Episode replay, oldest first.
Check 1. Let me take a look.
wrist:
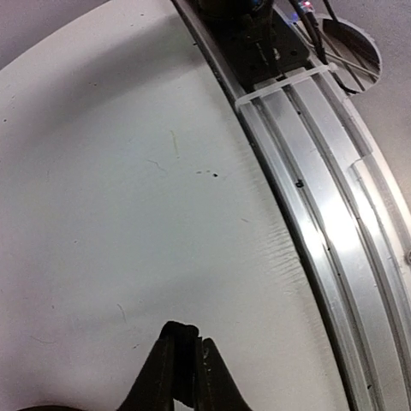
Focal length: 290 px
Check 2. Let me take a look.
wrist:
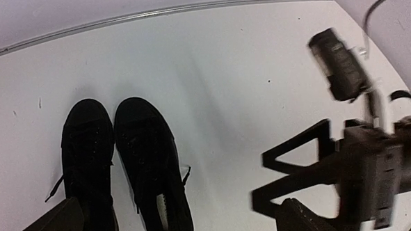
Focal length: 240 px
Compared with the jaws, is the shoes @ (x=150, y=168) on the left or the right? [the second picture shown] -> Left.
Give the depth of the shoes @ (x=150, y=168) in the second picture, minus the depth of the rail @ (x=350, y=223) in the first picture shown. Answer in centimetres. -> 13.7 cm.
